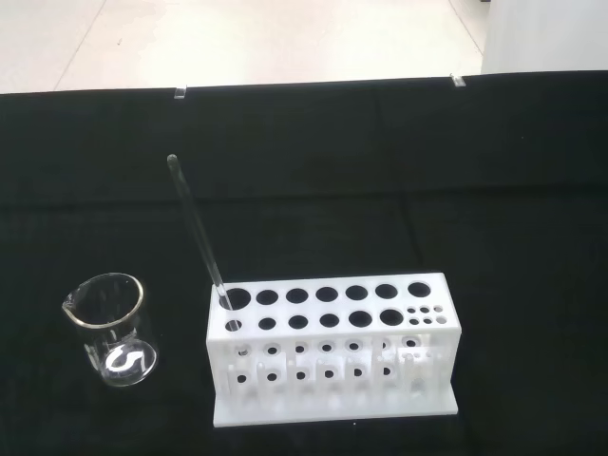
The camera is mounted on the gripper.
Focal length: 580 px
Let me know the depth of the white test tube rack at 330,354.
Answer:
0.543 m
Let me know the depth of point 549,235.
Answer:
0.743 m
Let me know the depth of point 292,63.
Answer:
2.873 m
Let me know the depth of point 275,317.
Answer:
0.532 m
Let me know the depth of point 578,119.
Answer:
0.956 m
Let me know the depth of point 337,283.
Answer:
0.565 m
